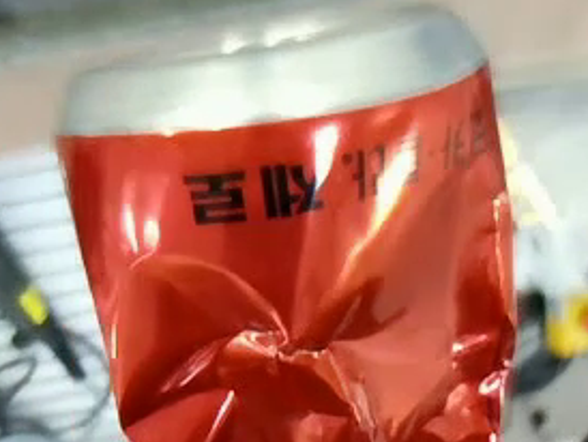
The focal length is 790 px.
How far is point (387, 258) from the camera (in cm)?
9.0
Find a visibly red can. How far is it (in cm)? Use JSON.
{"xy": [292, 209], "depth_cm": 8.6}
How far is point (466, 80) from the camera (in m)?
0.09
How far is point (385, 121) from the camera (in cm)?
8.5
